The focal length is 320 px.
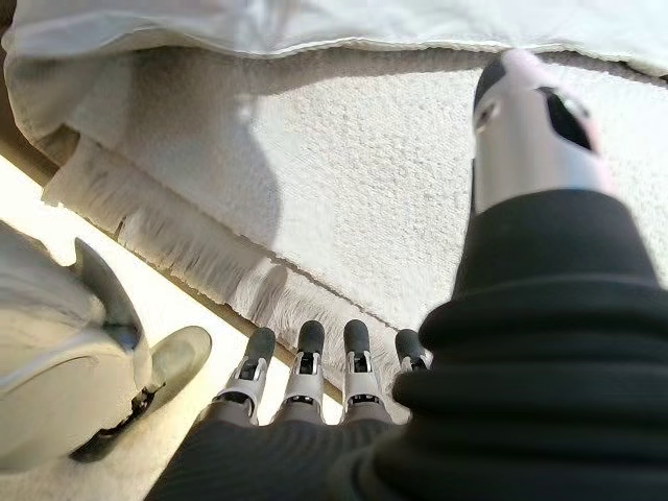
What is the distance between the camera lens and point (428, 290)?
0.31 m

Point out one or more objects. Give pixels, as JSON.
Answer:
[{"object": "nubbly white blanket", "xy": [344, 198]}]

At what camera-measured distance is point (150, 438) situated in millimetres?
424

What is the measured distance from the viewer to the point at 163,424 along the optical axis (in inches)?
17.07
